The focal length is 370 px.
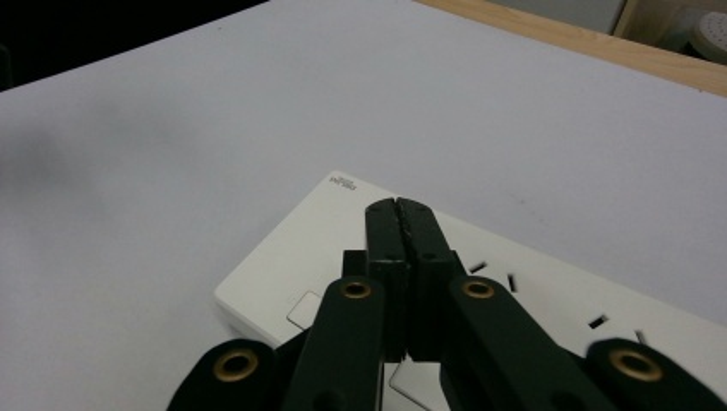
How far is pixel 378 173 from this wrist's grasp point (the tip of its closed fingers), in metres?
0.113

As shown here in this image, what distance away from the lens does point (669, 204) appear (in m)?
0.192

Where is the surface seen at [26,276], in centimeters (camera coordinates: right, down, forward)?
(-17.2, 3.7, 18.9)

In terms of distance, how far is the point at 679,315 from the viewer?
12.8 centimetres

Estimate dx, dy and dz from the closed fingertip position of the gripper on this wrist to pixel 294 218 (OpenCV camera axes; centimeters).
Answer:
(-4.0, 0.0, 5.9)

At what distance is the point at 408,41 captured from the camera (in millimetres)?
340

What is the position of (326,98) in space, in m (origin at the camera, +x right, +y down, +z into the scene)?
(-0.028, -0.081, 0.284)

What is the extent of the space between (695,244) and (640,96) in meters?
0.128

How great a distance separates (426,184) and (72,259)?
194mm

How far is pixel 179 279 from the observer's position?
18.2cm

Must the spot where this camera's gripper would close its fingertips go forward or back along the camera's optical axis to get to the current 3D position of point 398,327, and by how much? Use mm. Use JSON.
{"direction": "back", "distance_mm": 39}

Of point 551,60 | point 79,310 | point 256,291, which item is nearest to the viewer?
point 256,291

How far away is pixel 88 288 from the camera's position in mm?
182

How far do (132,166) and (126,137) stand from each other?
3.9 cm

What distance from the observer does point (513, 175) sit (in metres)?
0.214

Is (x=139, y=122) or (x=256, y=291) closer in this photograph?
(x=256, y=291)

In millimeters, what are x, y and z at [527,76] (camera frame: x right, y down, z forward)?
(126, -99, 286)

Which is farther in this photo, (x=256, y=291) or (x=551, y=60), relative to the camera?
(x=551, y=60)

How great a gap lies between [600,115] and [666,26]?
171.8cm

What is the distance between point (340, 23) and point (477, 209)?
0.276 metres

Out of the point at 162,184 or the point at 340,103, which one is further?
the point at 340,103

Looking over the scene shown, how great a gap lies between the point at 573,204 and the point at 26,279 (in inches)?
11.23

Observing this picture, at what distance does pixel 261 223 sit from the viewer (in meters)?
0.202

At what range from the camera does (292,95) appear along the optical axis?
29.1 centimetres

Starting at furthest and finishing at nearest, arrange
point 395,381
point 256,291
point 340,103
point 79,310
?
point 340,103 → point 79,310 → point 256,291 → point 395,381

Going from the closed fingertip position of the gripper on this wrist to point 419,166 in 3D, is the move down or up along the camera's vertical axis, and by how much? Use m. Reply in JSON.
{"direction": "up", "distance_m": 0.030}

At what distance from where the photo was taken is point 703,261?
16.9 centimetres
